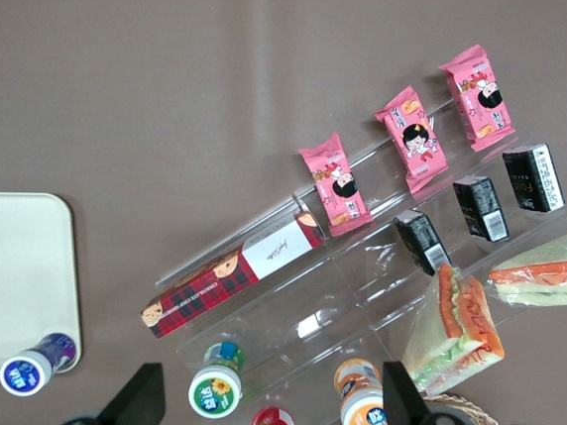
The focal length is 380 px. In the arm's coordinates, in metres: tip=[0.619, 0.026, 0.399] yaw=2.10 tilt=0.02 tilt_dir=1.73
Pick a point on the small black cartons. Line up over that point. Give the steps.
Small black cartons: pixel (486, 207)
Going straight down, the gripper lands at: (288, 246)
Gap right in the image ≈ 0.218 m
Gap up in the image ≈ 0.044 m
Image right, in the arm's axes = (cos(yaw), sin(yaw)) = (cos(2.10), sin(2.10)) = (-0.505, 0.863)
Image up, in the arm's axes = (-sin(yaw), cos(yaw)) = (-0.863, -0.505)
Move = gap right × image right + gap up × image up = 0.218 × (-0.505, 0.863) + 0.044 × (-0.863, -0.505) = (-0.148, 0.166) m
New position = tip + move = (0.619, 0.026) + (-0.148, 0.166) = (0.471, 0.192) m
Distance to move = √((-0.148)² + 0.166²) = 0.222 m
Lined up to begin with (within 0.02 m)? 0.222 ≥ 0.02, so no
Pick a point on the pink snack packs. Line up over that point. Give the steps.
Pink snack packs: pixel (411, 140)
Going straight down, the gripper lands at: (288, 246)
Gap right in the image ≈ 0.157 m
Gap up in the image ≈ 0.125 m
Image right, in the arm's axes = (cos(yaw), sin(yaw)) = (cos(2.10), sin(2.10)) = (-0.505, 0.863)
Image up, in the arm's axes = (-sin(yaw), cos(yaw)) = (-0.863, -0.505)
Move = gap right × image right + gap up × image up = 0.157 × (-0.505, 0.863) + 0.125 × (-0.863, -0.505) = (-0.187, 0.072) m
New position = tip + move = (0.619, 0.026) + (-0.187, 0.072) = (0.432, 0.098) m
Distance to move = √((-0.187)² + 0.072²) = 0.200 m
Lined up to begin with (within 0.02 m)? 0.200 ≥ 0.02, so no
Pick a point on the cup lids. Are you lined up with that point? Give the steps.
Cup lids: pixel (213, 392)
Going straight down, the gripper lands at: (288, 246)
Gap right in the image ≈ -0.083 m
Gap up in the image ≈ -0.147 m
Image right, in the arm's axes = (cos(yaw), sin(yaw)) = (cos(2.10), sin(2.10)) = (-0.505, 0.863)
Image up, in the arm's axes = (-sin(yaw), cos(yaw)) = (-0.863, -0.505)
Move = gap right × image right + gap up × image up = -0.083 × (-0.505, 0.863) + (-0.147) × (-0.863, -0.505) = (0.169, 0.003) m
New position = tip + move = (0.619, 0.026) + (0.169, 0.003) = (0.788, 0.029) m
Distance to move = √(0.169² + 0.003²) = 0.169 m
Lined up (within 0.02 m)? 0.169 ≥ 0.02, so no
